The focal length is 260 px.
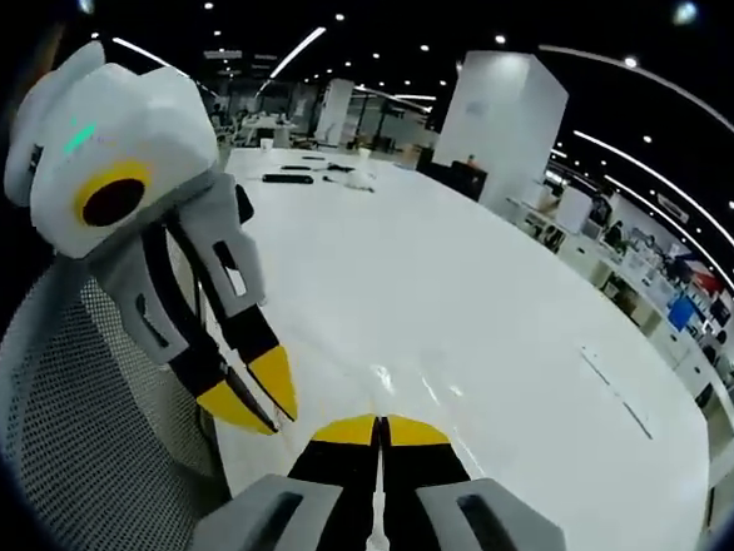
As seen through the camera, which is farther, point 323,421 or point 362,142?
point 362,142

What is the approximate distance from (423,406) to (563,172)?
19.078 ft

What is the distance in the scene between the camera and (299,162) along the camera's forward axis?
1055 mm

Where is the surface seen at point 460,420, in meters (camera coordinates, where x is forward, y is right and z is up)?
(0.232, 0.096, -0.150)

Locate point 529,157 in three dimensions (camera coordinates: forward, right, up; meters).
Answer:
(2.239, 1.719, 1.300)

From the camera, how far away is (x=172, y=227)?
0.315 ft

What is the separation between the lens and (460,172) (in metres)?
2.39

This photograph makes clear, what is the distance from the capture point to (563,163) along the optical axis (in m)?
4.17

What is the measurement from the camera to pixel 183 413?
0.16 m

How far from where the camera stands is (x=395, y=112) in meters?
4.94

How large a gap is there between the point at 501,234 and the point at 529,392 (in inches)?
29.53

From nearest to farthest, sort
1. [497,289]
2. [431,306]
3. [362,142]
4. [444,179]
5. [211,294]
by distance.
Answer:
[211,294], [431,306], [497,289], [444,179], [362,142]

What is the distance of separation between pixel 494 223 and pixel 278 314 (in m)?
1.00

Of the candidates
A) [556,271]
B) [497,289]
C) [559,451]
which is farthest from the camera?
[556,271]

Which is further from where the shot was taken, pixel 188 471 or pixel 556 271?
pixel 556 271

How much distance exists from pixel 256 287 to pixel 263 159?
3.660ft

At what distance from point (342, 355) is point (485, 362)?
7.44 inches

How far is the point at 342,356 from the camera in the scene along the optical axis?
27.4 cm

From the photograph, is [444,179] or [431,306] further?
[444,179]

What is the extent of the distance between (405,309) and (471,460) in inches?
8.82

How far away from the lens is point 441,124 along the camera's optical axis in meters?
3.04

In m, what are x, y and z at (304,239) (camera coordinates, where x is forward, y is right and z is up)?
(0.477, -0.115, 0.066)

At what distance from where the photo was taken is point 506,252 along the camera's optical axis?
73.5 centimetres
